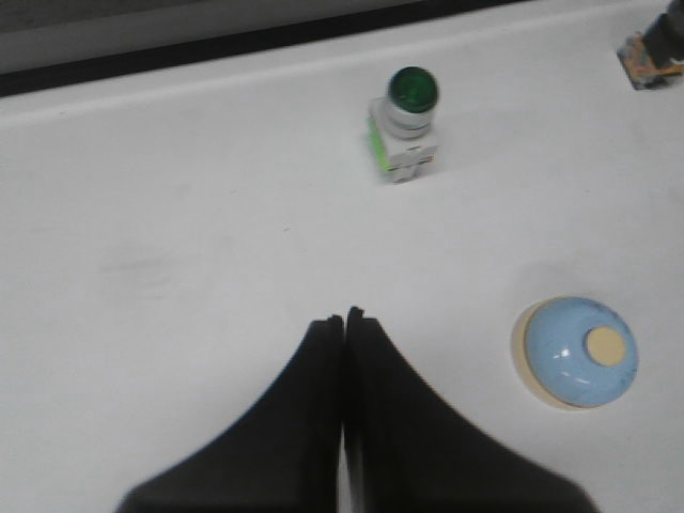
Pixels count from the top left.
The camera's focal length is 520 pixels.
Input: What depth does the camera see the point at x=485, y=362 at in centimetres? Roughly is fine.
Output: Depth: 30 cm.
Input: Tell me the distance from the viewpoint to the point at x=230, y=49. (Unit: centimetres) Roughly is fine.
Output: 34 cm from the camera.
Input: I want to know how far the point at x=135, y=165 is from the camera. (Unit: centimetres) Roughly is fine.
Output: Approximately 31 cm.
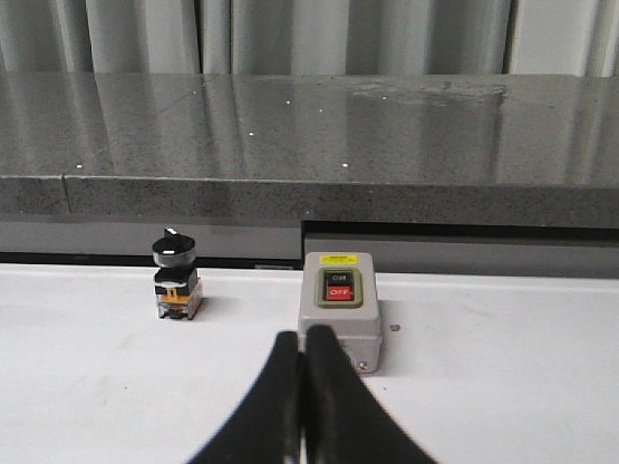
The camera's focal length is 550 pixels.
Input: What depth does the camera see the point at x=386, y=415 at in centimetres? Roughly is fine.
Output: Depth: 8 cm.
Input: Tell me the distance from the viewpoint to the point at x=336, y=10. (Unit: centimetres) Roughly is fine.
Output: 105 cm from the camera.
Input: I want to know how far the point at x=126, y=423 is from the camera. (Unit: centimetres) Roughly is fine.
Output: Approximately 36 cm.
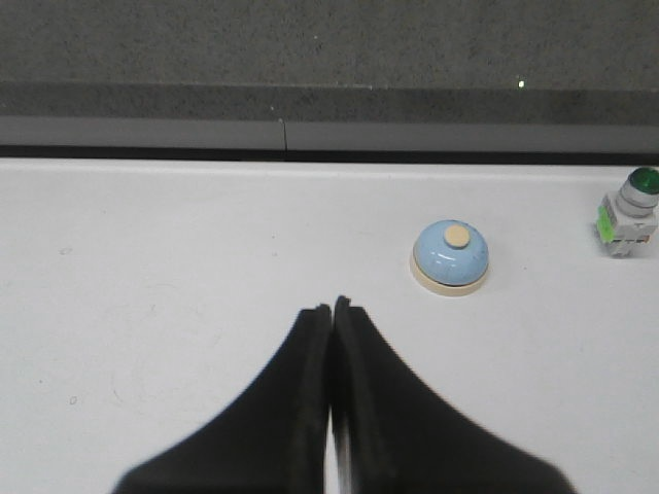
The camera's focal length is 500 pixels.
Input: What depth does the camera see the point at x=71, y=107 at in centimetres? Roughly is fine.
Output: Depth: 46 cm.
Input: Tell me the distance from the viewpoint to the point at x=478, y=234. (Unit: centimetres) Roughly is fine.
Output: 41 cm from the camera.
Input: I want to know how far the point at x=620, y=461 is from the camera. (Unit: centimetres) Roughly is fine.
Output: Approximately 32 cm.
